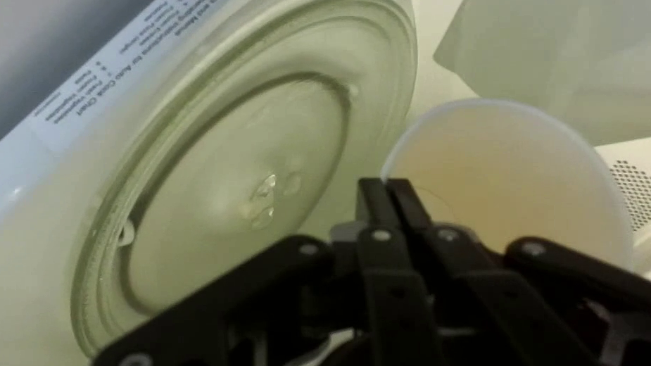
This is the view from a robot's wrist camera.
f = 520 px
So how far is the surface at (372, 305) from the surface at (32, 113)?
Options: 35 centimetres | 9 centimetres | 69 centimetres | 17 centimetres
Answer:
17 centimetres
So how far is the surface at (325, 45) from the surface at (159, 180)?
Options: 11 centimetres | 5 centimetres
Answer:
11 centimetres
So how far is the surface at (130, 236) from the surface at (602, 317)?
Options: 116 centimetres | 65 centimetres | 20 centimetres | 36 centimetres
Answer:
20 centimetres
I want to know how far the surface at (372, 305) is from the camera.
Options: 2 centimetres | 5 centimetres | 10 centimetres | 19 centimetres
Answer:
10 centimetres
